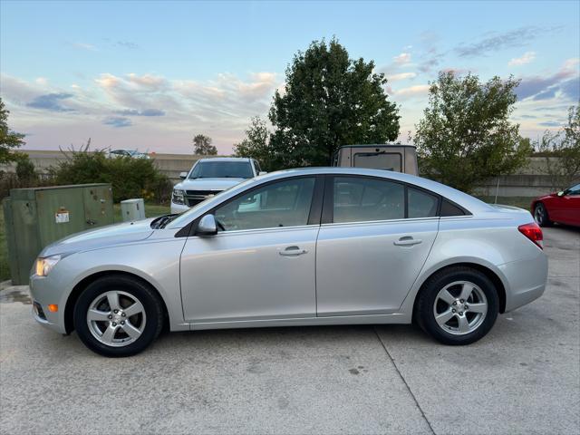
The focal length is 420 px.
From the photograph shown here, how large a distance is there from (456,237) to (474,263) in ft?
0.89

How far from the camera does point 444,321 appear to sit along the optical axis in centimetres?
372

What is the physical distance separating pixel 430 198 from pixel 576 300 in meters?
2.87

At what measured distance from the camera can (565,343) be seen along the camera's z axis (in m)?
3.86

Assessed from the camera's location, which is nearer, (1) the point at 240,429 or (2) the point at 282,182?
(1) the point at 240,429

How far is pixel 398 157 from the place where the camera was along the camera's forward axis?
25.2 feet

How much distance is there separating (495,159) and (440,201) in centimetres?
1275

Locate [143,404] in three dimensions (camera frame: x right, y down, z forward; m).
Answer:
(-1.02, 1.30, 2.89)

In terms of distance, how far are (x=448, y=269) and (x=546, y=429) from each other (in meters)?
1.41

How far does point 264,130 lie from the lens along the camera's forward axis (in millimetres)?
22203

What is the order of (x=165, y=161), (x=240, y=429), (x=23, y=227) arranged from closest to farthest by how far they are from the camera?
(x=240, y=429) < (x=23, y=227) < (x=165, y=161)

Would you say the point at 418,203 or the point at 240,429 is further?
the point at 418,203

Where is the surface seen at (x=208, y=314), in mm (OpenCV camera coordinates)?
(-697, 838, 3582)

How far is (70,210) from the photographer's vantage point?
6.20 m

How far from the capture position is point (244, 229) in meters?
3.62

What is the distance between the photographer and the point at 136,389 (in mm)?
3094

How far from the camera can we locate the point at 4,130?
17.4 meters

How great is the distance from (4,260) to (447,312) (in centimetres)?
722

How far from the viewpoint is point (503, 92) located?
47.6ft

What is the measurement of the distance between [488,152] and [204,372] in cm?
1470

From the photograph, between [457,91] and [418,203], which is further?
[457,91]

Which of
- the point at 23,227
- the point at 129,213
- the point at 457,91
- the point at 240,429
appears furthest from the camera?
the point at 457,91

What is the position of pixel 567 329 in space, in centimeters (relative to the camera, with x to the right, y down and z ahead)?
(282, 113, 422)
